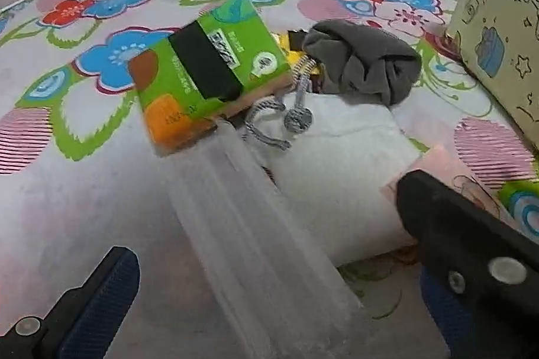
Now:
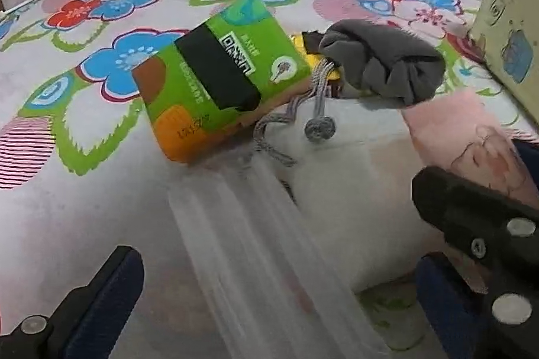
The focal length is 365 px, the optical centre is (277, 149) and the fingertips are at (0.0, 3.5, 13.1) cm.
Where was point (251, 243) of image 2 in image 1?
[237, 222]
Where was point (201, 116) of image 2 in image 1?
[188, 105]
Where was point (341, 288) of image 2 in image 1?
[318, 259]
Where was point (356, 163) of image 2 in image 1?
[334, 152]
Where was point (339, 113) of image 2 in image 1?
[319, 107]
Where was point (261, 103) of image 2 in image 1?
[244, 94]
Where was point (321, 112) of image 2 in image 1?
[301, 105]
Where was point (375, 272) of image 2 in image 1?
[353, 250]
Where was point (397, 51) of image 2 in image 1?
[376, 51]
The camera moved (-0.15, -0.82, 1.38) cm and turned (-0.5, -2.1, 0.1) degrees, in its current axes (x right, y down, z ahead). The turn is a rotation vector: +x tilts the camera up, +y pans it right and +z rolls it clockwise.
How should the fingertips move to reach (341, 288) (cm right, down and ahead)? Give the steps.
In image 1: (318, 259)
Lens distortion: too large to triangulate
Depth: about 12.1 cm
Right of the camera: about 2.3 cm
Down from the camera: about 4.9 cm
From the fingertips = (right, down, depth) - fingertips = (2.3, 4.9, 12.1) - (0.0, 3.5, 13.1) = (2.3, 1.4, -1.0) cm
Between the fingers? maybe
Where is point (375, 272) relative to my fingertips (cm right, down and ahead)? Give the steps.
In image 1: (353, 250)
Lens distortion: too large to triangulate
Depth: about 11.8 cm
Right of the camera: about 3.4 cm
Down from the camera: about 4.3 cm
From the fingertips = (right, down, depth) - fingertips = (3.4, 4.3, 11.8) - (0.0, 3.5, 13.1) = (3.4, 0.8, -1.3) cm
Between the fingers? maybe
